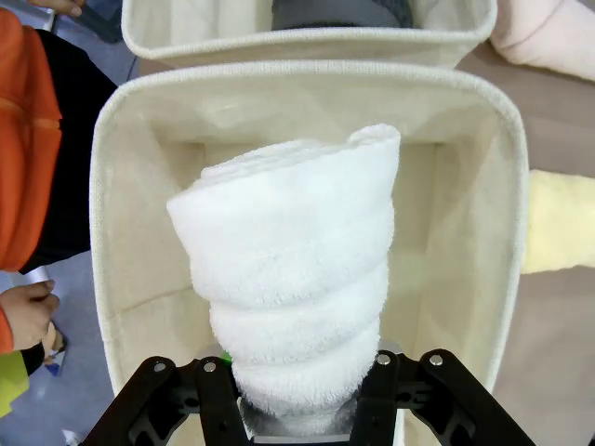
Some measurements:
**What's the depth of the white towel seen at (293,280) in this frame?**
about 87 mm

**Please estimate how far the white towel seen at (293,280) lies from the point at (204,45).**
about 141 mm

**Identify whichever of the point at (204,45) and the point at (456,175) lies farther from the camera.**
the point at (456,175)

**Am I right that the point at (430,306) is closer to the camera than the point at (153,342), or not? Yes or no?**
no

